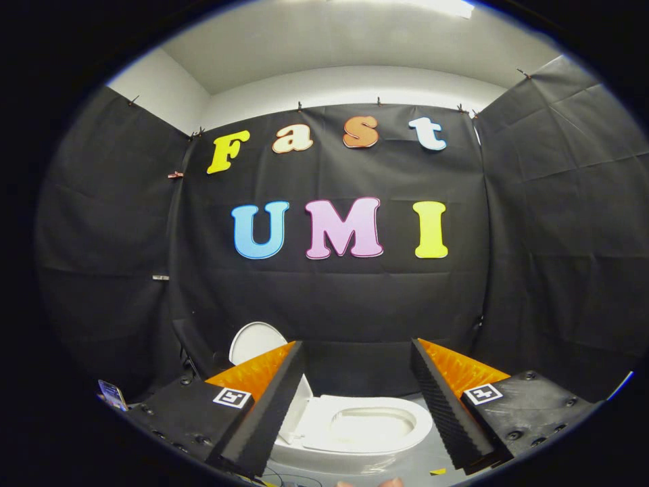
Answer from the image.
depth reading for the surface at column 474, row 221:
0.846 metres.
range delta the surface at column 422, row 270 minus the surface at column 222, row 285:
-0.189 metres.
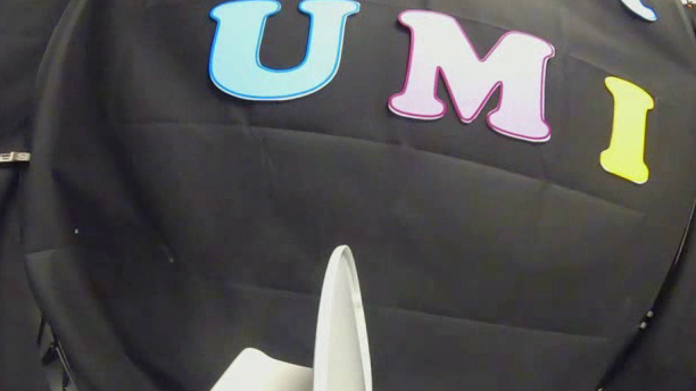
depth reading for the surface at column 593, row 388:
0.783 metres.
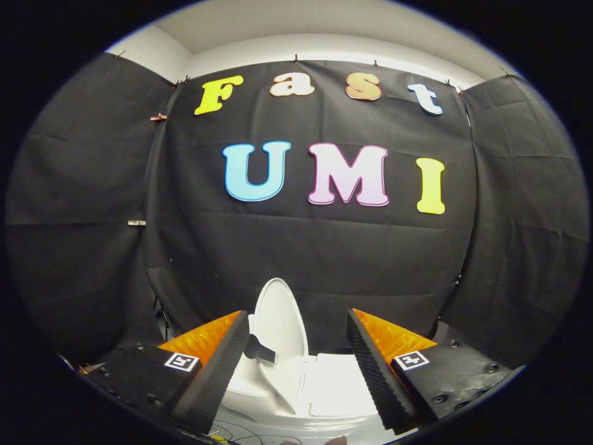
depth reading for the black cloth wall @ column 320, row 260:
0.883 metres.
